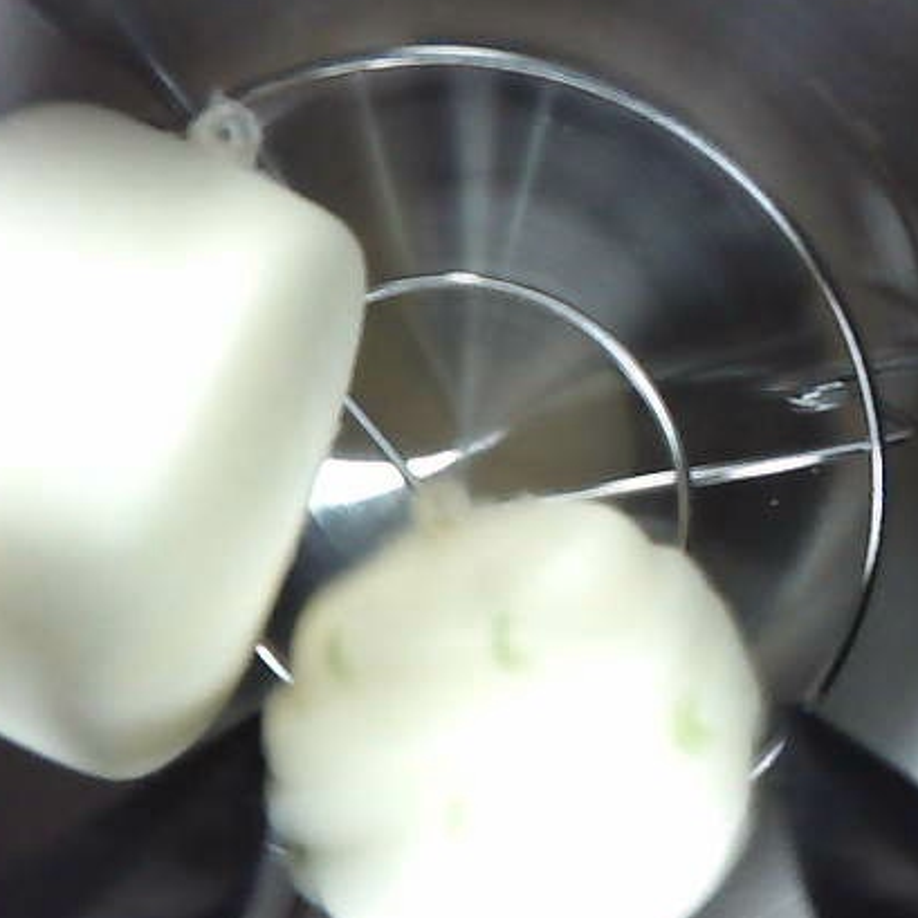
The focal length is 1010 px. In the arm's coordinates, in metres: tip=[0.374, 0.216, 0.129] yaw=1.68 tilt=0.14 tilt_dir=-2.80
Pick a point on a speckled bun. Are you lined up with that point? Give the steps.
Speckled bun: at (510, 737)
Going straight down, the gripper lands at: (535, 742)
Gap right in the image ≈ -0.002 m
Gap up in the image ≈ 0.009 m
Image right, in the arm's axes = (cos(yaw), sin(yaw)) = (cos(1.68), sin(1.68)) = (-0.109, 0.994)
Image up, in the arm's axes = (-sin(yaw), cos(yaw)) = (-0.994, -0.109)
Move = gap right · image right + gap up · image up = -0.002 · (-0.109, 0.994) + 0.009 · (-0.994, -0.109) = (-0.009, -0.003) m
Target = tip + move = (0.374, 0.216) + (-0.009, -0.003) = (0.365, 0.213) m
Length of the move = √((-0.009)² + (-0.003)²) = 0.009 m
Lined up (within 0.02 m)? 0.009 < 0.02, so yes
